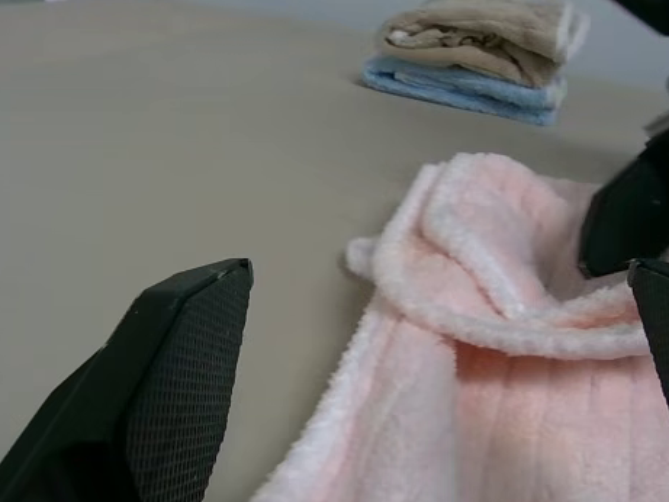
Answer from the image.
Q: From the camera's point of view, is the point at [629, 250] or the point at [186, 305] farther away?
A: The point at [629, 250].
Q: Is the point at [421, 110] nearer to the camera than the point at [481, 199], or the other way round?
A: The point at [481, 199].
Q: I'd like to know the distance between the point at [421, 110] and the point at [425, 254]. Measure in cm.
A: 27.0 cm.
